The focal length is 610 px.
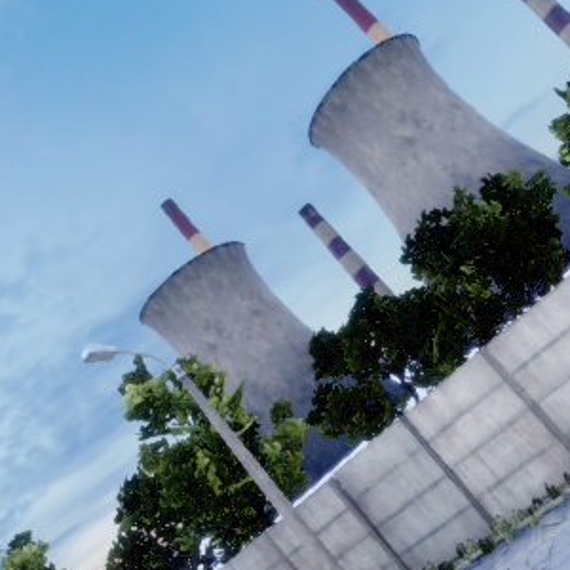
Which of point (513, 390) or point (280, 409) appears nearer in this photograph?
point (513, 390)

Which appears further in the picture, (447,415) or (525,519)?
(447,415)

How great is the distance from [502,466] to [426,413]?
2279mm

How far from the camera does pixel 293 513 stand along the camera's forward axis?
16.7 meters

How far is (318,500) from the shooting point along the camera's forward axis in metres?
17.4

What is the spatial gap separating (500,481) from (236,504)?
919 centimetres

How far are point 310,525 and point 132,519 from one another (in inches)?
457

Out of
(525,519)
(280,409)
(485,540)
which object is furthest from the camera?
(280,409)

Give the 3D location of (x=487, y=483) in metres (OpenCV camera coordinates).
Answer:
(5.24, 5.09, 15.27)

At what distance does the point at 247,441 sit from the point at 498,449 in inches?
434

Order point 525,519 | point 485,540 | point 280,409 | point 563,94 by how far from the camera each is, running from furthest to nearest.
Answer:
1. point 280,409
2. point 563,94
3. point 485,540
4. point 525,519

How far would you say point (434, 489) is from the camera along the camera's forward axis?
52.4ft

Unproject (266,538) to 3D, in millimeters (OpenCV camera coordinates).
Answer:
(-424, 7621, 18708)

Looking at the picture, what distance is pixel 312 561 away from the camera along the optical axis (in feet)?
58.7

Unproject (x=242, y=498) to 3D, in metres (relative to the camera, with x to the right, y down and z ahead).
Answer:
(-1.28, 7.07, 20.65)

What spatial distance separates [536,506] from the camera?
1467 cm

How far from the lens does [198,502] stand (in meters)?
20.7

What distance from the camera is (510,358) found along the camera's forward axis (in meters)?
14.6

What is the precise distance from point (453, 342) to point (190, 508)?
31.5 feet

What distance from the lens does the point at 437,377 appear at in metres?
19.4

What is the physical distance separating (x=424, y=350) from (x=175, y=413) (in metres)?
9.26

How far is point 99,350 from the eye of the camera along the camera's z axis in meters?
16.2

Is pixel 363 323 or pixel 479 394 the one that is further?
pixel 363 323
